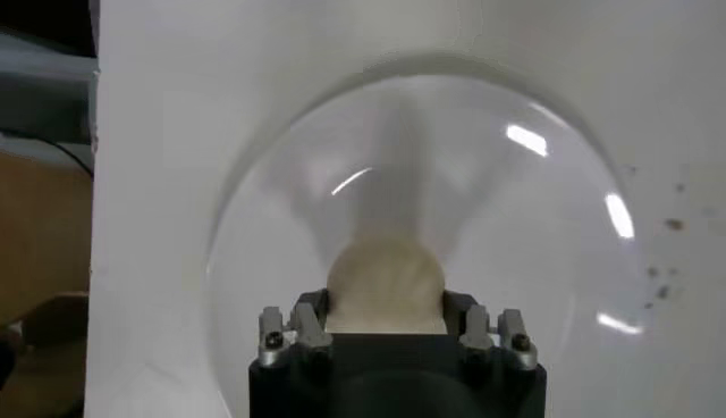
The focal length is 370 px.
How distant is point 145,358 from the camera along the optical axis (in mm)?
274

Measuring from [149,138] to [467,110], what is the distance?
0.224 meters

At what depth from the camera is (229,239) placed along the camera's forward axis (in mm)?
251

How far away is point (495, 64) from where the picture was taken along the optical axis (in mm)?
274

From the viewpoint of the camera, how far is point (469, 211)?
0.907 feet

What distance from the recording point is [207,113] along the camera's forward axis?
0.862ft

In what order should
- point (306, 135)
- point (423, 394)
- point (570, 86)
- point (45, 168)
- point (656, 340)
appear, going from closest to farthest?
point (423, 394), point (306, 135), point (570, 86), point (656, 340), point (45, 168)

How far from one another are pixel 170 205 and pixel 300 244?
9.8cm

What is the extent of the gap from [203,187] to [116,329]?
12.3 cm

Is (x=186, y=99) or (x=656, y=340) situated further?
(x=656, y=340)

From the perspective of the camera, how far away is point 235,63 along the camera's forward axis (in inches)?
10.28

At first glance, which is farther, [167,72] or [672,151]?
[672,151]

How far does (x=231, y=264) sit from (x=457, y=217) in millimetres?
165

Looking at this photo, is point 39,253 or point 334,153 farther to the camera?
point 39,253

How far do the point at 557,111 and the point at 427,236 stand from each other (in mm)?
138

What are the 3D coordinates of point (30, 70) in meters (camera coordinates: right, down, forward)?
(-0.645, -0.267, 0.706)

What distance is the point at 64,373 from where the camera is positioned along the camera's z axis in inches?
37.03

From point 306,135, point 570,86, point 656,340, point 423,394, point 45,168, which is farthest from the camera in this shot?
point 45,168

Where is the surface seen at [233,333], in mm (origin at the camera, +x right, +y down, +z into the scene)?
(-95, 87, 262)

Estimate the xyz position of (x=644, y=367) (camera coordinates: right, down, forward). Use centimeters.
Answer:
(23.3, 13.1, 30.8)

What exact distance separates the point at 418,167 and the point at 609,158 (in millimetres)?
155

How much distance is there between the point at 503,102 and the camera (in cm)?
25.0

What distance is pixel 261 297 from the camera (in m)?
0.266
